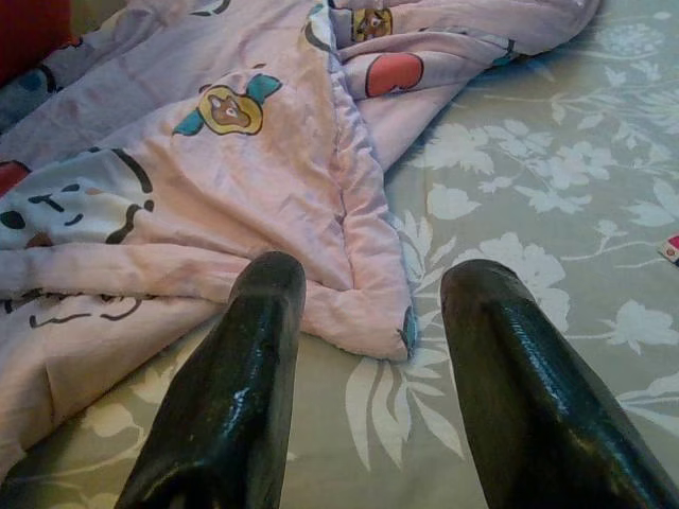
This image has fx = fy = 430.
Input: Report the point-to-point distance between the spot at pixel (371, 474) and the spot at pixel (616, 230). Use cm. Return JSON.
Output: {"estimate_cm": 30.5}
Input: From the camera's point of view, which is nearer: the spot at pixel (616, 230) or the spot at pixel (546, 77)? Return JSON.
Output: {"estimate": "spot at pixel (616, 230)"}
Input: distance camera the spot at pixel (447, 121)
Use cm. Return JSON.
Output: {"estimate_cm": 49.8}
